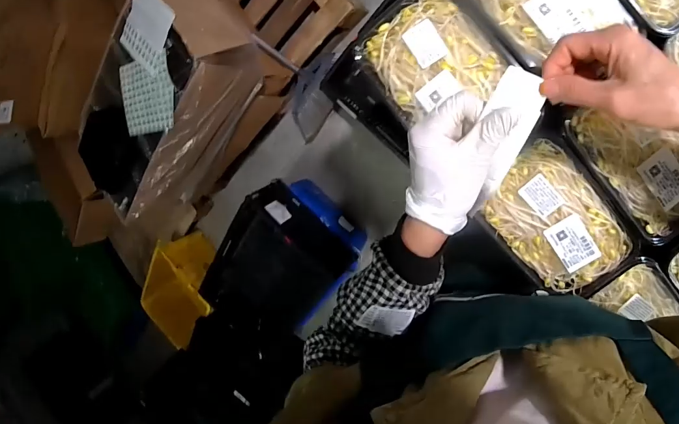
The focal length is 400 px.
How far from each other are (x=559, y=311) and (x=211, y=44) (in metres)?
0.969

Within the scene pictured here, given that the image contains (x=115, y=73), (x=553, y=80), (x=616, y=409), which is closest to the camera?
(x=616, y=409)

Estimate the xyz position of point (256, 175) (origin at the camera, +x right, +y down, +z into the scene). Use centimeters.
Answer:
(-37.1, -14.7, 176.3)

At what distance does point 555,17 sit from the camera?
292 millimetres

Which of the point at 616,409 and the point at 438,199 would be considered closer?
the point at 616,409

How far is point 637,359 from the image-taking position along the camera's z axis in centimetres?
21.0

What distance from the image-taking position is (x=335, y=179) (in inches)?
63.19

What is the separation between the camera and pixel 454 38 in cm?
34.3

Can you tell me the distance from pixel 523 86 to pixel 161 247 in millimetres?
1996

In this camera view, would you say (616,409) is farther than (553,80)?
No

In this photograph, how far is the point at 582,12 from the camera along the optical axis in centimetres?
28.0

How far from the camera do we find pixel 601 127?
315mm

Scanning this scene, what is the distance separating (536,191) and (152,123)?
1.064 metres

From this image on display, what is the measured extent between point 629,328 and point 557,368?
0.315ft

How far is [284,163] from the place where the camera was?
1690mm

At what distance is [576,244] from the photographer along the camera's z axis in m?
0.362

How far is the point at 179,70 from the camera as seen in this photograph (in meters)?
0.989

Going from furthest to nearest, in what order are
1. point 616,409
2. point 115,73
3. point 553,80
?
point 115,73, point 553,80, point 616,409

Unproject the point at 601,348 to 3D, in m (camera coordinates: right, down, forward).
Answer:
(0.172, 0.105, 0.227)

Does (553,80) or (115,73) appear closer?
(553,80)

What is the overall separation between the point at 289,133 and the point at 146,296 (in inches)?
49.27

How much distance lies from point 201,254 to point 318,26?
49.51 inches

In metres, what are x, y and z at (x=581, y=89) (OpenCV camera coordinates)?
(0.161, -0.081, 0.227)
